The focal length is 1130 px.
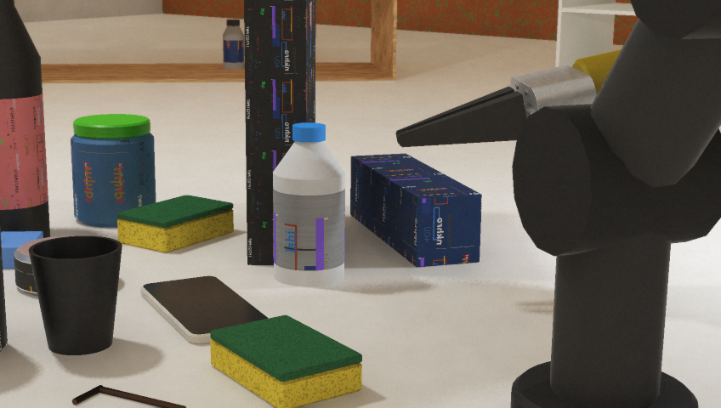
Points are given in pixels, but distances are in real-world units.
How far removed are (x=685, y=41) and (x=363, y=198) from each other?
688 millimetres

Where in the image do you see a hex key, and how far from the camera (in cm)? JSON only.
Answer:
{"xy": [125, 396], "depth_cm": 76.5}

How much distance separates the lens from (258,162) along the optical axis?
41.65 inches

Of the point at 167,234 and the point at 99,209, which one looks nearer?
the point at 167,234

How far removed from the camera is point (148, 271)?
1.06 meters

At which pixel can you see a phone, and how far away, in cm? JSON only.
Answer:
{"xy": [200, 306], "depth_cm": 93.4}

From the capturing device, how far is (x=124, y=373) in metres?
0.81

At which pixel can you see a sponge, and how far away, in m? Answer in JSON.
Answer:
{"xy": [286, 361], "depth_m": 0.763}

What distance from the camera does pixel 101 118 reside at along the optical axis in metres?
1.23

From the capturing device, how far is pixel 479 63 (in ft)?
9.32

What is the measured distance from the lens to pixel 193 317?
35.71 inches

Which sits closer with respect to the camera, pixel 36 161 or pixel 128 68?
pixel 36 161

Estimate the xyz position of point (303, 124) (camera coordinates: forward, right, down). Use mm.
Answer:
(1020, -52, -72)

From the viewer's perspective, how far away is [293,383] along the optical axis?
748 mm

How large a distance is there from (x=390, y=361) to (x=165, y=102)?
4.508 feet

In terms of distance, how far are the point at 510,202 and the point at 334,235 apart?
15.36 inches

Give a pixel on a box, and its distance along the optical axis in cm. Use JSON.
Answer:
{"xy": [416, 209], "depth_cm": 106.9}

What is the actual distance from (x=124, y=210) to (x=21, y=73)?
0.19 meters

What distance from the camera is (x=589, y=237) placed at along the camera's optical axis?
63.3cm

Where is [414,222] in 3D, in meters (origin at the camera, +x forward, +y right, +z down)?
(1.076, 0.051, 0.017)

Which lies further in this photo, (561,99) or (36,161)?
(36,161)
